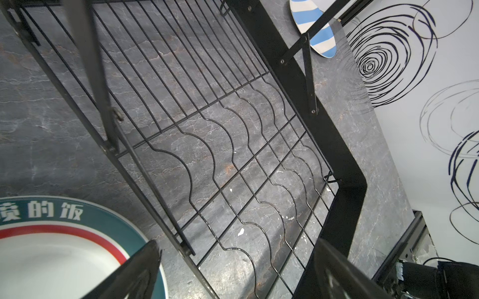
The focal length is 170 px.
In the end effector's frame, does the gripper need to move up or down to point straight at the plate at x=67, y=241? down
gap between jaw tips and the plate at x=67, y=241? 15 cm
